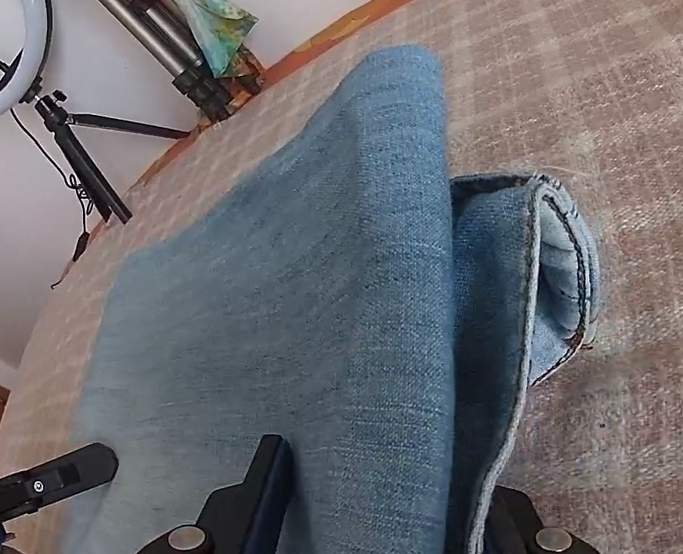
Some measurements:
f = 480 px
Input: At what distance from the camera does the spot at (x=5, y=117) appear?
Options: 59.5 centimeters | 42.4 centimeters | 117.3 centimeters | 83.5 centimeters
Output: 59.5 centimeters
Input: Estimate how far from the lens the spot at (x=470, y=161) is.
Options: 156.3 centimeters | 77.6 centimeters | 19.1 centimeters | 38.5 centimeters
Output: 19.1 centimeters
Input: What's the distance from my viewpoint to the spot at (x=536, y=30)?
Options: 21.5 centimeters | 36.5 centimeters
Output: 21.5 centimeters
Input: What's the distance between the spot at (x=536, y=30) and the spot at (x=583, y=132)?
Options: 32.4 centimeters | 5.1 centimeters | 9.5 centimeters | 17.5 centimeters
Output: 9.5 centimeters
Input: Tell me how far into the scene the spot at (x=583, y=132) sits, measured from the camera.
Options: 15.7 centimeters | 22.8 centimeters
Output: 15.7 centimeters
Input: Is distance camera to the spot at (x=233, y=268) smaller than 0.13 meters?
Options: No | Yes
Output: No
